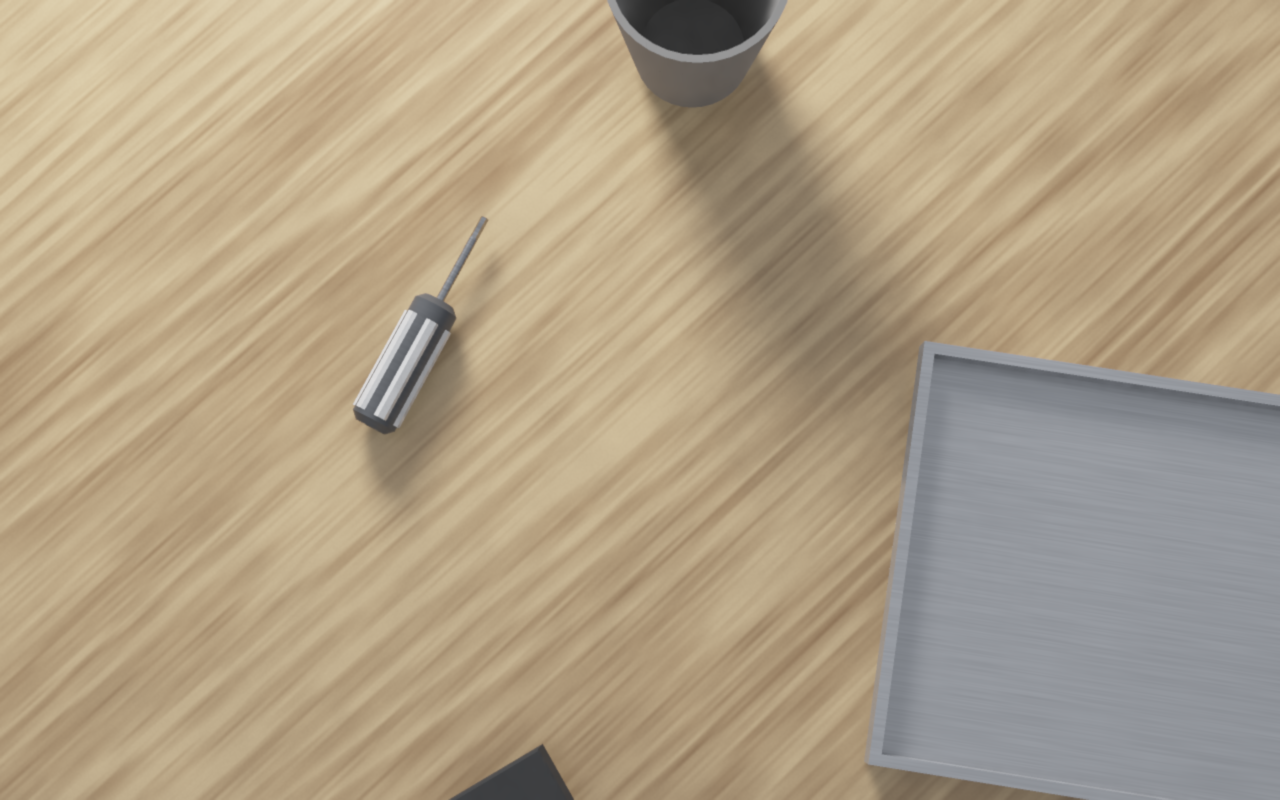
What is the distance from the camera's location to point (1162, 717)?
2.102 ft

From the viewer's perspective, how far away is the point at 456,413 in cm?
66.4

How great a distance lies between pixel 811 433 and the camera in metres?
0.662

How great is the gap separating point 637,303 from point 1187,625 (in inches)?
10.43

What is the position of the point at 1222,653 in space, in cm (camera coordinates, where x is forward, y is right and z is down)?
(64.4, 24.0, 10.4)

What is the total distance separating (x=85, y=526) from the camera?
0.659 m

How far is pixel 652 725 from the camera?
0.645 metres

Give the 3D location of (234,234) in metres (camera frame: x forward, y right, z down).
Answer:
(0.676, -0.175, -0.072)

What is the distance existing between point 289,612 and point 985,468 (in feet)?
0.975

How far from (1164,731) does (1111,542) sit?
0.079 m

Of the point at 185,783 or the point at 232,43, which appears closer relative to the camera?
the point at 185,783

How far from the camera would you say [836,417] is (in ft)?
2.173

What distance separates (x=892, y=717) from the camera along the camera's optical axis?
642 millimetres

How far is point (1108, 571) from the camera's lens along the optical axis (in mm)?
649

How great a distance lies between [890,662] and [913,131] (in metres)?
0.228

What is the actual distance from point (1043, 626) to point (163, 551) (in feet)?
1.208

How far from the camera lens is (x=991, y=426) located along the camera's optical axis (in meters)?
0.658

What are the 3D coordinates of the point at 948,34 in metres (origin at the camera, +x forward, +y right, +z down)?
(0.686, 0.135, -0.160)

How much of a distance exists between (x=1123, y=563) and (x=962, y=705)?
0.090m
